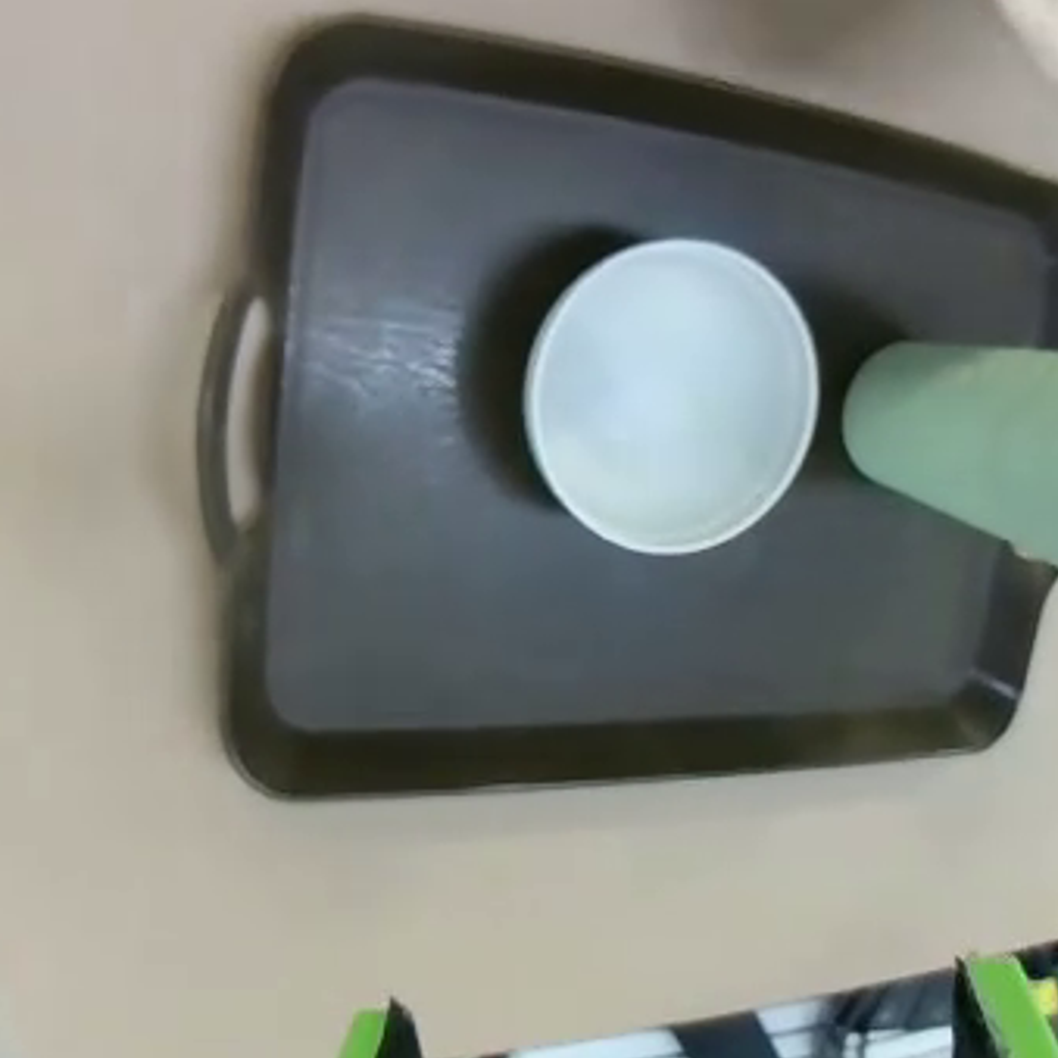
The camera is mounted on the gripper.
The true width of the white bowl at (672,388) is 4.8 inches.
